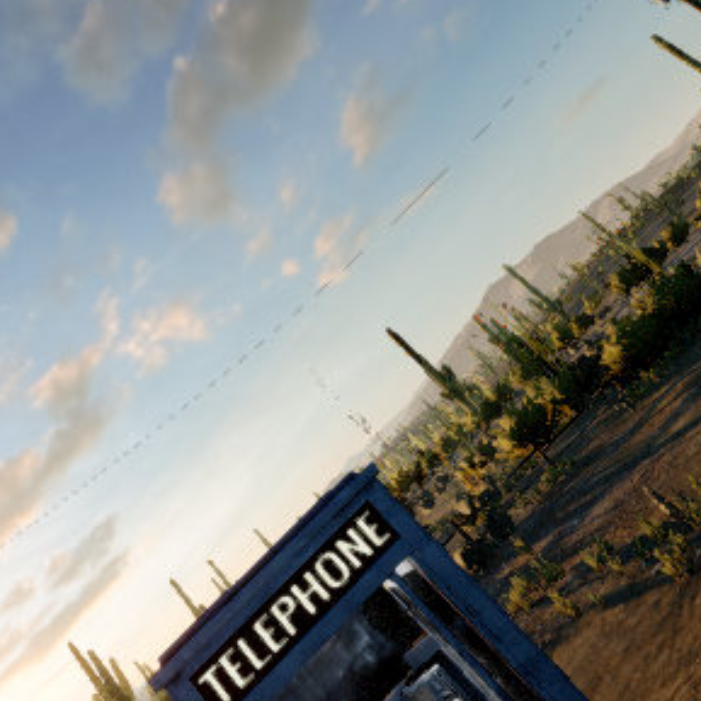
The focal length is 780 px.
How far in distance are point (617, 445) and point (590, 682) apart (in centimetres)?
975

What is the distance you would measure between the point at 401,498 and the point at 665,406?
4911cm

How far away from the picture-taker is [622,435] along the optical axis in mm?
18387

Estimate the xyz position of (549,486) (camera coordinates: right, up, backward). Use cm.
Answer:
(416, -283, -1918)

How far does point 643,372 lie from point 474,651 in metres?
18.9

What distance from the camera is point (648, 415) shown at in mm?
17798

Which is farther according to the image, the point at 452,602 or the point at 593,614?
the point at 593,614

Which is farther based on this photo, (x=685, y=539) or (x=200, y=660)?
(x=685, y=539)

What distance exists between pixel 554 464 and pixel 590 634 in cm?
1002

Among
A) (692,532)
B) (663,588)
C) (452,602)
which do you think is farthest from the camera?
(692,532)

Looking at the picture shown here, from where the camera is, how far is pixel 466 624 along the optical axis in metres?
2.91

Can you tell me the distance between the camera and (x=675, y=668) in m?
7.65

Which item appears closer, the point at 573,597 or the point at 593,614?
the point at 593,614

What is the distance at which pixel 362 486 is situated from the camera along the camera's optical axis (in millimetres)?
2874

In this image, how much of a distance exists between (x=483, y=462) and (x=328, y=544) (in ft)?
101

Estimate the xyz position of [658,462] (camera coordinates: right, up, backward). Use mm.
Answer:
(4665, -1600, -13896)

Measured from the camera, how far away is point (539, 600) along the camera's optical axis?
41.9 ft

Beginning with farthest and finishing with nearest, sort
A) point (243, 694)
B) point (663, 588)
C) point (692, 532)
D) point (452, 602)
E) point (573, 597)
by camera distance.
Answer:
point (573, 597) > point (692, 532) > point (663, 588) > point (452, 602) > point (243, 694)

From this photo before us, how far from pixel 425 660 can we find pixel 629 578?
759 cm

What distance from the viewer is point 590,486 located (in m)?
16.2

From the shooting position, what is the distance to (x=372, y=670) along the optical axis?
3637 millimetres

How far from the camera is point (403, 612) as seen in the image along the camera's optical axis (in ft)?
12.2

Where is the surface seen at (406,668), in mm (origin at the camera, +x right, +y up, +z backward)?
(184, -1318, -3663)
